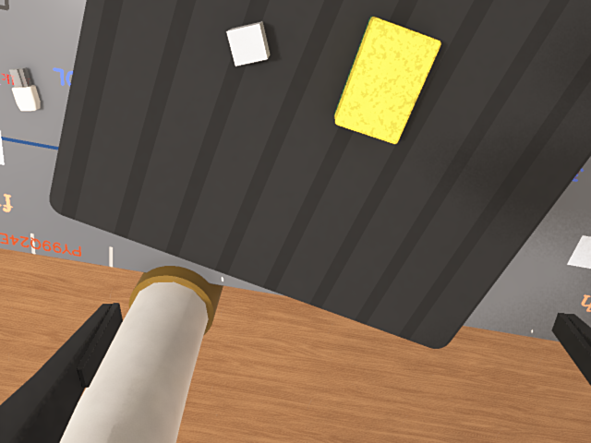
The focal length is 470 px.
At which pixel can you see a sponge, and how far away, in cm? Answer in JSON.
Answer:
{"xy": [385, 79], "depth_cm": 36.7}

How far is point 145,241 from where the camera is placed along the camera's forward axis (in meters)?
0.474

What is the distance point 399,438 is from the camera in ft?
5.001

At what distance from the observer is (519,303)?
496mm

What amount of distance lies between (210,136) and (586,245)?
1.254ft

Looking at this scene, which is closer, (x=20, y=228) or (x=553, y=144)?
(x=553, y=144)

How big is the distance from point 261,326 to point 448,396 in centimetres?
62.2

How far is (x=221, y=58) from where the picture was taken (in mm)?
390

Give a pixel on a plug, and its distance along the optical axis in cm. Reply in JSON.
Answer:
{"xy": [24, 89], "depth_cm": 39.7}

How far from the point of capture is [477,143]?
0.416 meters

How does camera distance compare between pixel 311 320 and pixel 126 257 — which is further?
pixel 311 320

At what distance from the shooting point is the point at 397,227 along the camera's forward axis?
45.7 cm

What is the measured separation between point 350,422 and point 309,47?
54.07 inches

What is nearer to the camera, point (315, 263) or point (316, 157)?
point (316, 157)

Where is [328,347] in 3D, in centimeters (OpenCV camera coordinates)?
(9.5, 36.7, 135.6)

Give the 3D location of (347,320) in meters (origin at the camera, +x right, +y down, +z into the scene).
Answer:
(0.147, 0.279, 1.309)

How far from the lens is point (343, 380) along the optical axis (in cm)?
141.4

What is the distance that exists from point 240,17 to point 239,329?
42.36 inches

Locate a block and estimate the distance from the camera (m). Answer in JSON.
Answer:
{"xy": [248, 43], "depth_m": 0.359}

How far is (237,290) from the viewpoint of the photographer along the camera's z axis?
127.3cm
